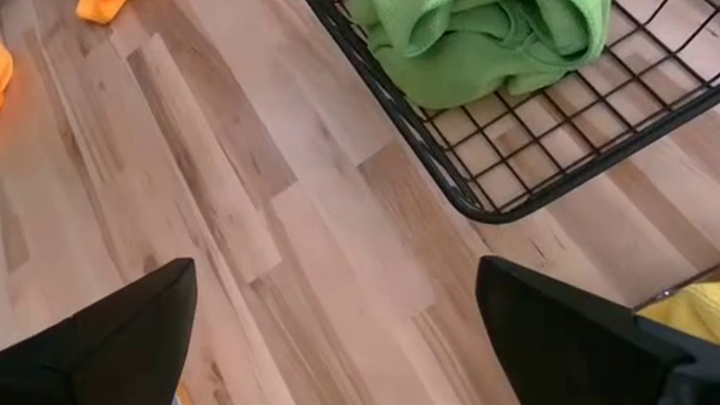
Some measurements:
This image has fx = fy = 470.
Which way, left or right, should the yellow towel at x=705, y=311 be dragged across the image to reach the green towel at x=482, y=12? Left
Which direction in the image, down or up, should the green towel at x=482, y=12 be moved toward the yellow towel at x=705, y=311? Down
If the camera-carrying gripper advances 20 inches, do the fingertips travel past the point even with the green towel at x=482, y=12? (yes/no) Yes
